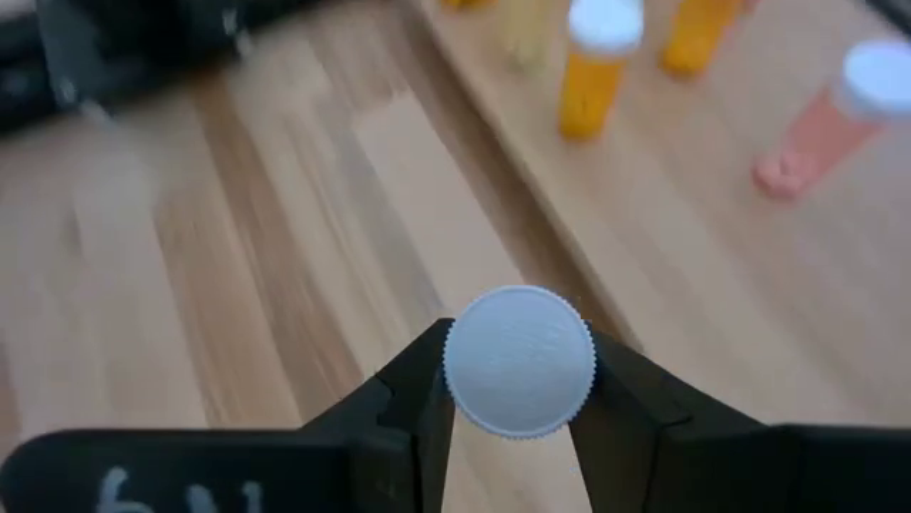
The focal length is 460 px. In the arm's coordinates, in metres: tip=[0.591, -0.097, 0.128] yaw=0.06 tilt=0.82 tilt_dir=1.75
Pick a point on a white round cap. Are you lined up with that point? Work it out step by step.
White round cap: pixel (520, 346)
Spot straight below the gripper: (503, 336)
Offset right in the picture ~ 0.003 m
Offset up in the picture ~ -0.010 m
Picture right, in the arm's axes = (cos(yaw), sin(yaw)) = (cos(0.06), sin(0.06)) = (0.998, 0.060)
Picture up, in the arm's axes = (-sin(yaw), cos(yaw)) = (-0.060, 0.998)
Move = offset right * picture right + offset up * picture up = 0.003 * (0.998, 0.060) + (-0.010) * (-0.060, 0.998) = (0.004, -0.010) m
New position = tip + move = (0.591, -0.097) + (0.004, -0.010) = (0.595, -0.107) m
Length of the move = sqrt(0.004**2 + (-0.010)**2) = 0.011 m
Lined up (within 0.02 m)? 0.011 < 0.02, so yes
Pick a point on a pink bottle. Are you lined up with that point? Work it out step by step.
Pink bottle: pixel (864, 100)
Spot straight below the gripper: (503, 336)
Offset right in the picture ~ 0.119 m
Offset up in the picture ~ 0.081 m
Picture right, in the arm's axes = (cos(yaw), sin(yaw)) = (cos(0.06), sin(0.06)) = (0.998, 0.060)
Picture up, in the arm's axes = (-sin(yaw), cos(yaw)) = (-0.060, 0.998)
Move = offset right * picture right + offset up * picture up = 0.119 * (0.998, 0.060) + 0.081 * (-0.060, 0.998) = (0.114, 0.088) m
New position = tip + move = (0.591, -0.097) + (0.114, 0.088) = (0.705, -0.009) m
Length of the move = sqrt(0.114**2 + 0.088**2) = 0.144 m
Lined up (within 0.02 m)? 0.144 >= 0.02, so no
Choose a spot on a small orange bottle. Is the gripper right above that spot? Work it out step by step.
Small orange bottle: pixel (605, 20)
Spot straight below the gripper: (503, 336)
Offset right in the picture ~ 0.040 m
Offset up in the picture ~ 0.115 m
Picture right, in the arm's axes = (cos(yaw), sin(yaw)) = (cos(0.06), sin(0.06)) = (0.998, 0.060)
Picture up, in the arm's axes = (-sin(yaw), cos(yaw)) = (-0.060, 0.998)
Move = offset right * picture right + offset up * picture up = 0.040 * (0.998, 0.060) + 0.115 * (-0.060, 0.998) = (0.033, 0.117) m
New position = tip + move = (0.591, -0.097) + (0.033, 0.117) = (0.624, 0.020) m
Length of the move = sqrt(0.033**2 + 0.117**2) = 0.122 m
Lined up (within 0.02 m)? 0.122 >= 0.02, so no
